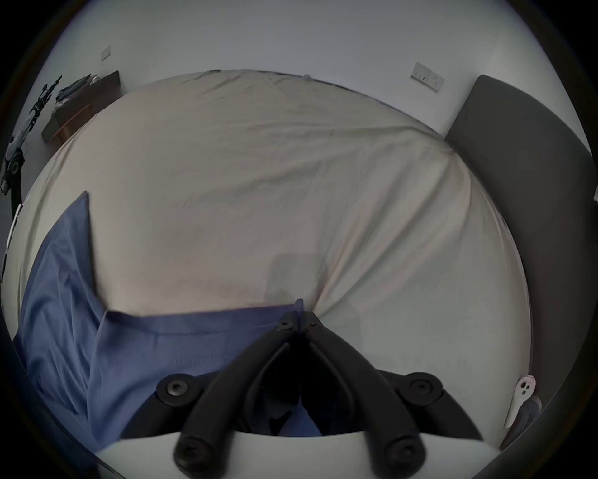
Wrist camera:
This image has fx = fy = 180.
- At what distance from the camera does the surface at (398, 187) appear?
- 20.2cm
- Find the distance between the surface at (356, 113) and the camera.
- 34.1cm
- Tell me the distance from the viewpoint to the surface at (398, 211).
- 17.8cm
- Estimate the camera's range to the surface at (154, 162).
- 16.5cm
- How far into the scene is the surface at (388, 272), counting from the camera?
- 13.8cm
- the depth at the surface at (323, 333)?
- 8.2cm
